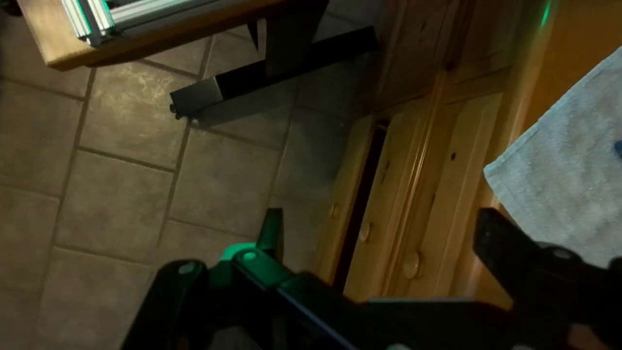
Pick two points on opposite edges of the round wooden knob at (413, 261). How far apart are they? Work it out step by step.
Real size ≈ 3.9 cm
Opposite edges: (413, 252), (413, 278)
Apparent size = 278 - 252 = 26 px
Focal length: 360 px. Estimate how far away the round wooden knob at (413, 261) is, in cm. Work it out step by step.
Depth = focal length × real size / apparent size = 360 × 3.9 / 26 = 54.0 cm
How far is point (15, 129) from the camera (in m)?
1.05
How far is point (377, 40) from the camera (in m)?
1.07
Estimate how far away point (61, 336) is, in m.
1.12
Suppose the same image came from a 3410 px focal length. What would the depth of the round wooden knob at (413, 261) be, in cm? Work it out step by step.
Depth = focal length × real size / apparent size = 3410 × 3.9 / 26 = 511.5 cm
